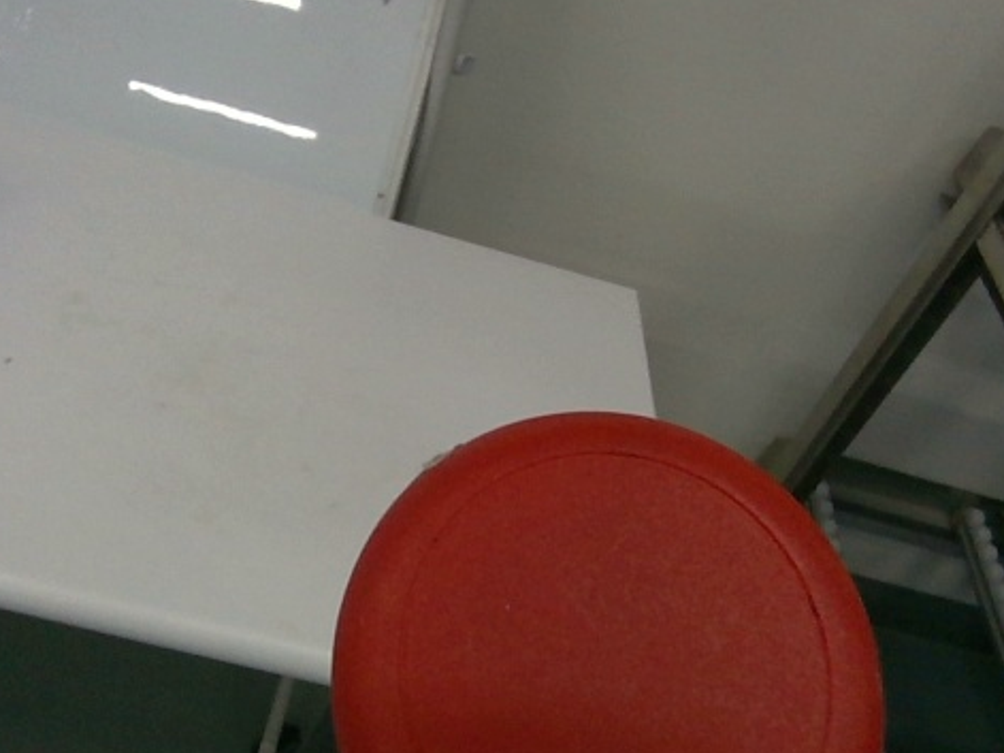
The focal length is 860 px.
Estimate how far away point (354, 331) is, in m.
0.673
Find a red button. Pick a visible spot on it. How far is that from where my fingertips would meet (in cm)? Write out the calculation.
Where the fingertips would meet: at (543, 598), depth ≈ 10.0 cm
Red button: at (608, 673), depth ≈ 6.4 cm
Ahead = object depth − fingertip depth = 6.4 − 10.0 = -3.6 cm
Right of the fingertips ≈ 0.2 cm
Down from the fingertips ≈ -0.3 cm
Distance = √(ahead² + right² + down²) = √((-3.6)² + 0.2² + (-0.3)²) = 3.6 cm
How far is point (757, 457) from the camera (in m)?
1.413
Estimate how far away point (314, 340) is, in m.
0.651
